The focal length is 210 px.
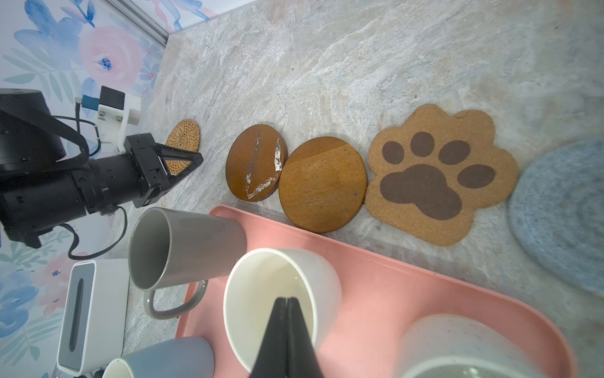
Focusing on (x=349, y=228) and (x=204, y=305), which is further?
(x=204, y=305)

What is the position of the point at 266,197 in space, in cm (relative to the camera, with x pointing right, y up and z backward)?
(-2.8, -1.2, -29.5)

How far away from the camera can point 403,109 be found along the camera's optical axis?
0.23 meters

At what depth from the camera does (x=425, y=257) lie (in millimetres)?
196

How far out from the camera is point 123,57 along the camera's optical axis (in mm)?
556

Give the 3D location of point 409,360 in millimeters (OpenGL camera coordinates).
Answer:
(71, -91, -120)

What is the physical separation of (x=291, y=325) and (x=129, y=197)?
0.912ft

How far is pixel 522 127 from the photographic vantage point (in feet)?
0.59

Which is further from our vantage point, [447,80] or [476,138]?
[447,80]

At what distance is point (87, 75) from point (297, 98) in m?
0.54

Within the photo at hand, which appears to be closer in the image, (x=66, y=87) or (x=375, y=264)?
(x=375, y=264)

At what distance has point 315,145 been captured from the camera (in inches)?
10.43

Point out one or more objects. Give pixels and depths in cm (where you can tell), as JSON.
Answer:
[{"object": "paw coaster", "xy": [434, 176], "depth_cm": 19.8}, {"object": "grey-blue coaster", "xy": [562, 213]}]

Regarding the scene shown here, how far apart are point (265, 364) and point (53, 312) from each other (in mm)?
761

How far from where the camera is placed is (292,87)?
12.41 inches

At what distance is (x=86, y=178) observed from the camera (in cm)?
23.1

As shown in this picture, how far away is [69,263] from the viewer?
0.53 metres

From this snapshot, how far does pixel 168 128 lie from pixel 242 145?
25.2 centimetres
